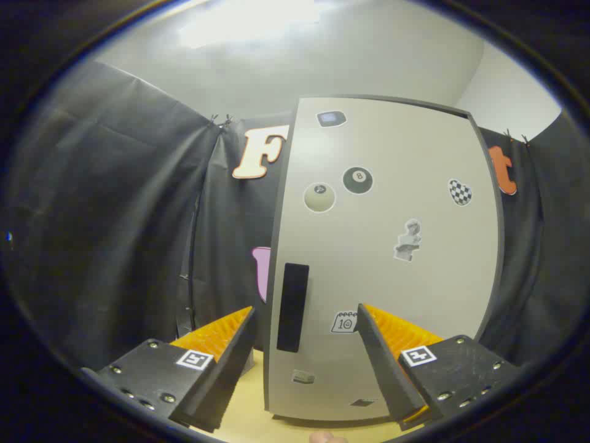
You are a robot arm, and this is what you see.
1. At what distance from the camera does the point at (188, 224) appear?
About 0.766m
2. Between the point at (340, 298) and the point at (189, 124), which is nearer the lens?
The point at (340, 298)
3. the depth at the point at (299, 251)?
About 0.223m
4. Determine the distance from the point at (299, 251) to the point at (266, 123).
About 0.852m
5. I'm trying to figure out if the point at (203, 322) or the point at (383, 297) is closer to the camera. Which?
The point at (383, 297)
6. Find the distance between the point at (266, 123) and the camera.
About 0.843m
